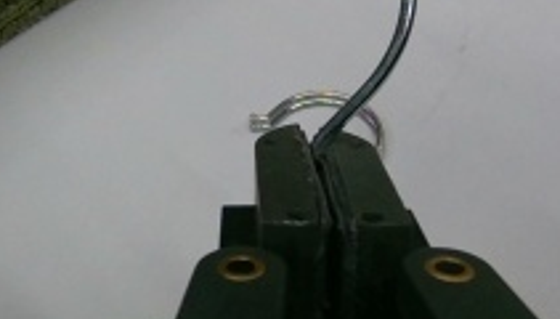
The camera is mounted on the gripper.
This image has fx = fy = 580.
### what is the distance from camera to pixel 250,195 minus the distance to pixel 314,227
around 13.3 centimeters

### How far is pixel 444,259 from me, looking through this camera?
around 7.7 centimeters

### What's the z-distance of pixel 250,1 from the camera?
around 28.1 centimeters

